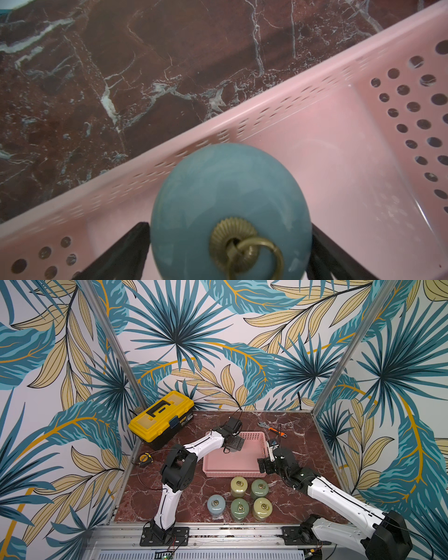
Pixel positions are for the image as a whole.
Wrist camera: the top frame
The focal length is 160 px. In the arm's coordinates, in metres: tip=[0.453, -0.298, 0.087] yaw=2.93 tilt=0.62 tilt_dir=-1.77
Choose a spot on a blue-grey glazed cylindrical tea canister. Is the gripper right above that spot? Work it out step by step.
Blue-grey glazed cylindrical tea canister: pixel (230, 193)
Going straight down, the gripper lands at: (223, 227)
Offset right in the image ≈ 0.003 m
Offset up in the image ≈ 0.023 m
Image right, in the arm's axes = (cos(yaw), sin(yaw)) = (cos(2.93), sin(2.93)) = (-0.978, 0.210)
Image up, in the arm's axes = (-sin(yaw), cos(yaw)) = (-0.210, -0.978)
Move = offset right × image right + offset up × image up = 0.003 × (-0.978, 0.210) + 0.023 × (-0.210, -0.978) = (-0.008, -0.022) m
Target = tip + move = (0.453, -0.298) + (-0.008, -0.022) = (0.445, -0.320) m
Distance to move = √((-0.008)² + (-0.022)²) = 0.023 m
Lined up (within 0.02 m)? 0.023 ≥ 0.02, so no
